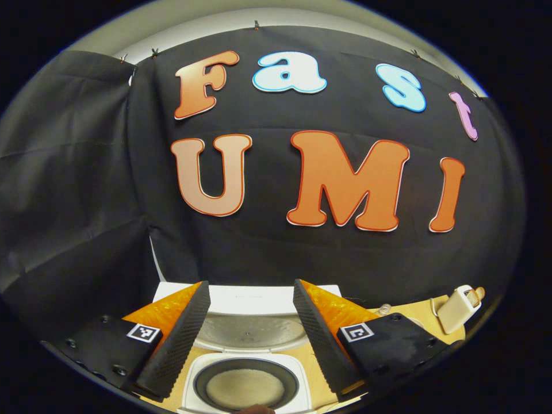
Tell me the distance from the camera to the open lid at (249, 313). Answer in millimetres.
Answer: around 158 millimetres
So is the spot at pixel (208, 105) further from the camera than 900 millimetres, would you say?
Answer: no
I need to know: is the spot at pixel (345, 247) over 300 millimetres from the camera?
Answer: yes
which one closer to camera, the spot at pixel (264, 290) or the spot at pixel (181, 297)?
Answer: the spot at pixel (181, 297)
Checking: how far is the spot at pixel (181, 297) from the spot at pixel (171, 279) (millimetres)?
Answer: around 953 millimetres
How far is the spot at pixel (302, 240) from me, looking through this camera (millimetres)?
Answer: around 570 millimetres
2000 millimetres: is the spot at pixel (171, 279) farther than that from the camera?
Answer: no
Report the depth value at the spot at pixel (95, 191). Answer in millimetres.
Answer: around 429 millimetres
